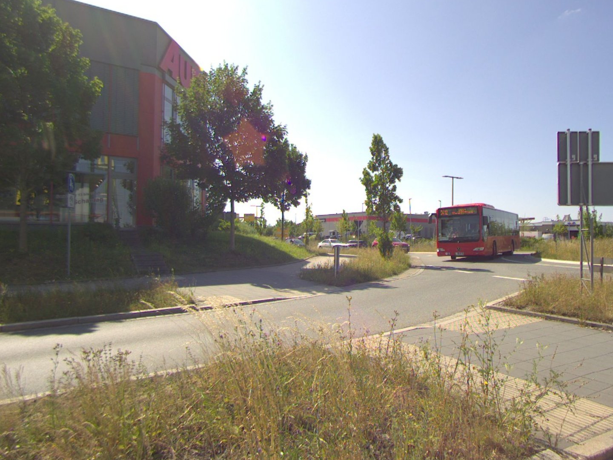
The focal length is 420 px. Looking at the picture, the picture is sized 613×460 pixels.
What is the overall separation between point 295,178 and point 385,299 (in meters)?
22.2

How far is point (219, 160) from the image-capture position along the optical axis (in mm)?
16771

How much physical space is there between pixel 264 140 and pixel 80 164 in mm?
9949

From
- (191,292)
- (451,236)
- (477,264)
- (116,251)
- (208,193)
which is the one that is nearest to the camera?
(191,292)

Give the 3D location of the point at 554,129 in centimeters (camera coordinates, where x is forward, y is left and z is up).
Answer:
(893, -535, 208)

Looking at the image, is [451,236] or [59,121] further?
[451,236]

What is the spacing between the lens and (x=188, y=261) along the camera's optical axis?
16.3 m

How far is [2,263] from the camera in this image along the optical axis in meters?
4.72

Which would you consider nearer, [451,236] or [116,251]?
[116,251]

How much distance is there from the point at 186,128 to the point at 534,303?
13.6 meters

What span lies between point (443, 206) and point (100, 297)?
61.3ft

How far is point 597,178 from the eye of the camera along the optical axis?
8.81 meters

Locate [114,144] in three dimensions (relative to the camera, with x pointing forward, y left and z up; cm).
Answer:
(2182, 987, 423)

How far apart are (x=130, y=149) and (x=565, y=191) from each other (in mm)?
20020

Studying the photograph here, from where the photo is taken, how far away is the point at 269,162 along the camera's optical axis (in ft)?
59.7

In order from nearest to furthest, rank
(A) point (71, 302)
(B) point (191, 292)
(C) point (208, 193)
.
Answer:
(A) point (71, 302) < (B) point (191, 292) < (C) point (208, 193)

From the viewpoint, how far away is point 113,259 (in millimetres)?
14835

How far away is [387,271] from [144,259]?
8.80 meters

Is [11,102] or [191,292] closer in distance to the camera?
[191,292]

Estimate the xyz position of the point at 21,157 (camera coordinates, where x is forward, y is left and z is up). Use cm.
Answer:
(1444, 968, 236)

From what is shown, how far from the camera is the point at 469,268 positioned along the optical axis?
15.8 metres

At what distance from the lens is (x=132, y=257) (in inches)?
596

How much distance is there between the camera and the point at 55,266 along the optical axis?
45.7ft
